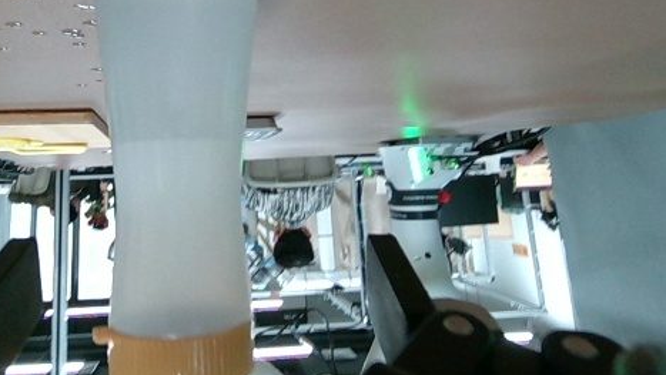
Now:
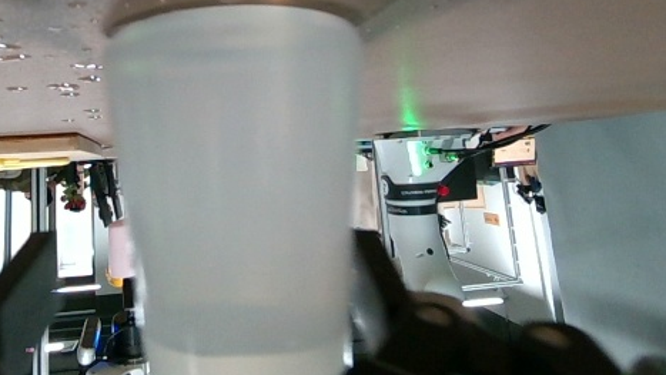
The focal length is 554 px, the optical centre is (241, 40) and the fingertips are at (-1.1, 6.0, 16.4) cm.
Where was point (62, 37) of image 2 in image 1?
out of view
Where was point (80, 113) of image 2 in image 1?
[89, 73]
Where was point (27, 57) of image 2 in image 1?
out of view
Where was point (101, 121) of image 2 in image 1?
[103, 83]
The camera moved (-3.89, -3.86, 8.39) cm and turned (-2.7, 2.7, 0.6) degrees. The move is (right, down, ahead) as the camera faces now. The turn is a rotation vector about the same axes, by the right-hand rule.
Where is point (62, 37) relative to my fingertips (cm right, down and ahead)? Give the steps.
In image 1: out of view, so can't triangulate
Estimated depth ≈ 14.9 cm
Right of the camera = (x - centre x) × depth / focal length = (62 - 241) × 14.9 / 554 = -4.8 cm
Down from the camera = (y - centre y) × depth / focal length = (37 - 40) × 14.9 / 554 = -0.1 cm
Offset = (right, down, depth) - fingertips = (-4.8, -0.1, 14.9) - (-1.1, 6.0, 16.4) = (-3.7, -6.1, -1.5) cm
Between the fingers? no
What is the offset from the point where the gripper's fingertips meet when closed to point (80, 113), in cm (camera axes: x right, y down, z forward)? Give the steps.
In image 1: (89, 73)
Lens distortion: small
With the camera's turn undone = (89, 73) rotated by (2.7, -2.7, -0.6) degrees = (61, 49)
Shift in y = 49 - 113 = -64 px
Pixels from centre = 49 - 40 = 9 px
Depth = (focal length × move down - pixels from centre × move ahead) / shift = (554 × (-3.86) - 9 × 8.39) / (-64) = (-2138.44 - 75.51) / (-64) = -2213.95 / (-64) = 34.6 cm
Right of the camera = (x - centre x) × depth / focal length = (80 - 241) × 34.6 / 554 = -10.1 cm
Down from the camera = (y - centre y) × depth / focal length = (113 - 40) × 34.6 / 554 = 4.6 cm
Offset = (right, down, depth) - fingertips = (-10.1, 4.6, 34.6) - (-1.1, 6.0, 16.4) = (-9.0, -1.4, 18.2) cm
Between the fingers? no
